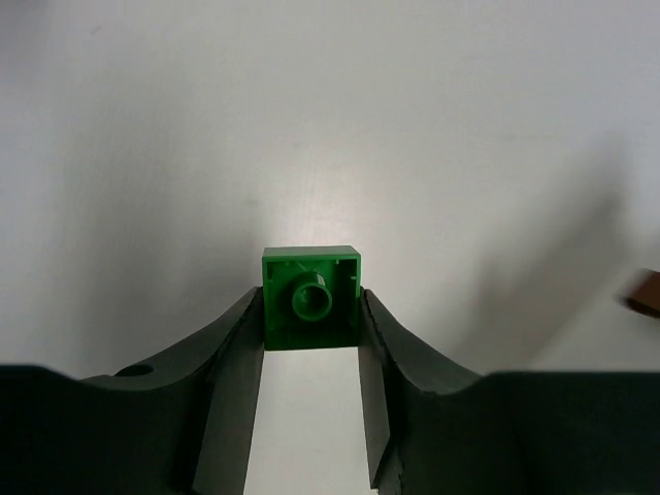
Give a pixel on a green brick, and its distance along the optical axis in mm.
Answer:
(311,278), 134 mm

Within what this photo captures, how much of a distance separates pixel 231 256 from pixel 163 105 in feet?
0.337

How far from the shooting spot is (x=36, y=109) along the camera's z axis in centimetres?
23.5

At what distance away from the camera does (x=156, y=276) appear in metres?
0.252

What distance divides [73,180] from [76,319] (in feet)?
0.274

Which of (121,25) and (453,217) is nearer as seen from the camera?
(121,25)

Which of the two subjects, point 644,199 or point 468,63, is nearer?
point 468,63

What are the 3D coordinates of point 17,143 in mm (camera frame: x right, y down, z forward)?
(-183, -64, 233)

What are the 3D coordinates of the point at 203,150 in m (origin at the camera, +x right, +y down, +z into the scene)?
(-0.081, -0.066, 0.256)

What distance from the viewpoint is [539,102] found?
0.309 meters

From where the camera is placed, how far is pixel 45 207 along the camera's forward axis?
237 mm

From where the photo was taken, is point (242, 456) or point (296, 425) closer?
point (242, 456)

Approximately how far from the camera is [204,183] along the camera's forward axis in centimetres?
25.7

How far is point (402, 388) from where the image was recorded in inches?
2.46

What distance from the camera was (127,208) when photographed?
24.7 cm

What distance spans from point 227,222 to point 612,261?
306 millimetres

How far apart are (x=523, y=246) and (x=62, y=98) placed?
32.8 cm

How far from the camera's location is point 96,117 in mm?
242
